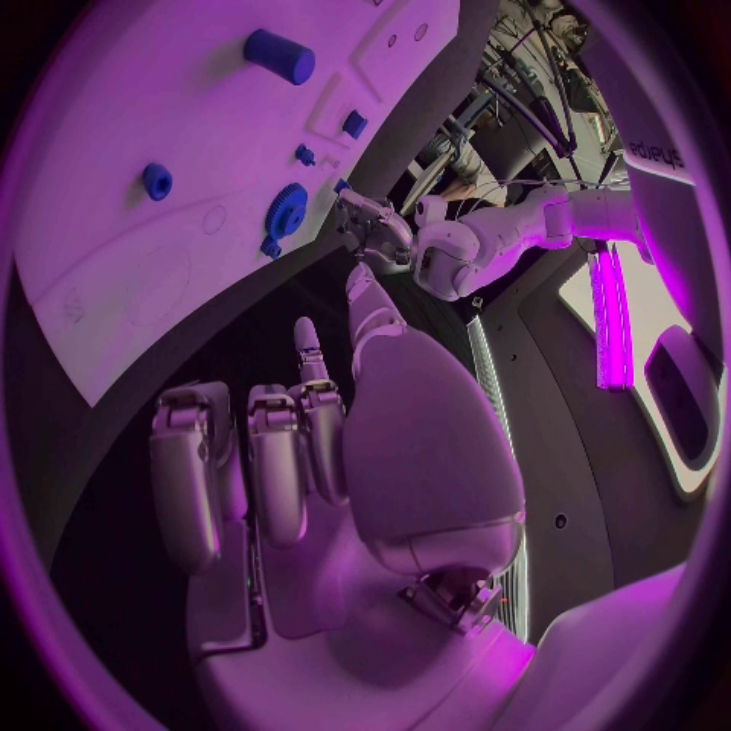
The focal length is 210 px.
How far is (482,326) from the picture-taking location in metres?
2.15

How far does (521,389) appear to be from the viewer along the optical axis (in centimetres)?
131.6

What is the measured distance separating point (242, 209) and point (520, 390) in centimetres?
182.1

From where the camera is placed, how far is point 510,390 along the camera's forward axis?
1.40 meters

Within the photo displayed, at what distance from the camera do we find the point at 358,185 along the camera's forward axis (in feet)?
1.21

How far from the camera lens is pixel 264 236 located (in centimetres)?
21.7

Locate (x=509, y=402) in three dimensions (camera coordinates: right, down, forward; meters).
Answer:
(1.174, 0.236, 1.352)

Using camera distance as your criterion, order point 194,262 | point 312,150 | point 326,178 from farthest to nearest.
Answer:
point 326,178 → point 312,150 → point 194,262

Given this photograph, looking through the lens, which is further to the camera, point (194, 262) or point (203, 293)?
point (203, 293)

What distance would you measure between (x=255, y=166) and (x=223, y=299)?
0.544 feet

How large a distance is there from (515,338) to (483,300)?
2.604ft

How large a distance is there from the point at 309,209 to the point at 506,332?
217.1 centimetres

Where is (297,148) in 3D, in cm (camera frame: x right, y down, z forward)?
(-6.1, -17.0, 15.2)

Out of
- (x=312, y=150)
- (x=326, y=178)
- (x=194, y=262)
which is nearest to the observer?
(x=194, y=262)

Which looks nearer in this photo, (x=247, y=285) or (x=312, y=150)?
(x=312, y=150)

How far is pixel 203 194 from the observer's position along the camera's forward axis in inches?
3.75

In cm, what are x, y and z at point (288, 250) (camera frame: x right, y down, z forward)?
(-11.9, -15.3, 30.9)

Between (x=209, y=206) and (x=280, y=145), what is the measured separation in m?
0.08

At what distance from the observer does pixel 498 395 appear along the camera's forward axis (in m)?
1.50

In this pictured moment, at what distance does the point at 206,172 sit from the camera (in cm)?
8.7

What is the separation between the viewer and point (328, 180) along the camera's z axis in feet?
0.82

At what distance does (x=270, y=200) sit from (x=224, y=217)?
0.197 feet

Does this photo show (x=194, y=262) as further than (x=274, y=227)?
No
